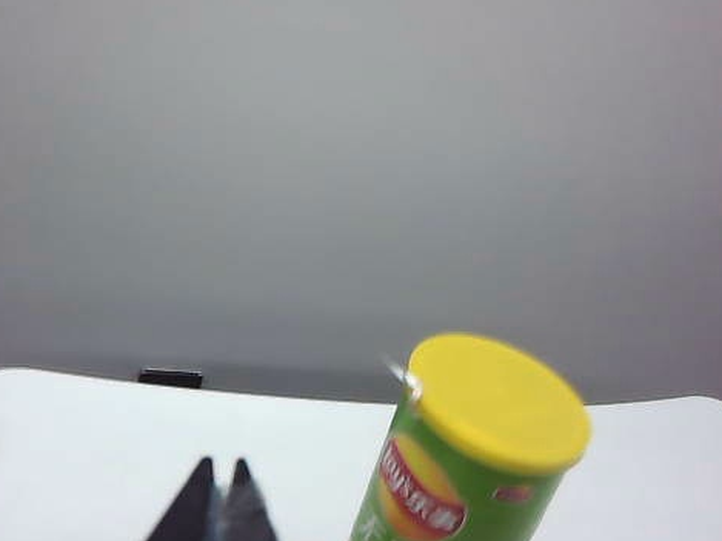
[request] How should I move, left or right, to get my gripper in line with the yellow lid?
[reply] right
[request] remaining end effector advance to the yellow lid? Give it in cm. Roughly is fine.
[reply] 13 cm
